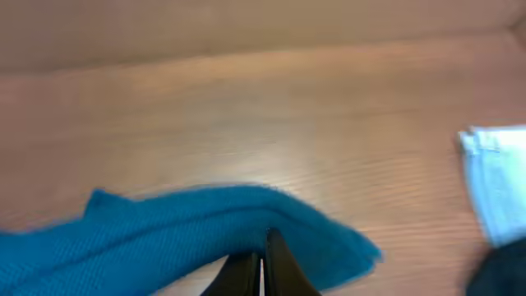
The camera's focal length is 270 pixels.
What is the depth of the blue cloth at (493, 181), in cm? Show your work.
True size ≈ 20.9 cm
Opposite edges: (493, 127), (493, 245)
Apparent size = 245 - 127 = 118 px
Distance = focal length × true size / apparent size = 270 × 20.9 / 118 = 47.8 cm
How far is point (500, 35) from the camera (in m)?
0.590
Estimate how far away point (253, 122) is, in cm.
49.2
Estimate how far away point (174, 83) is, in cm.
52.2
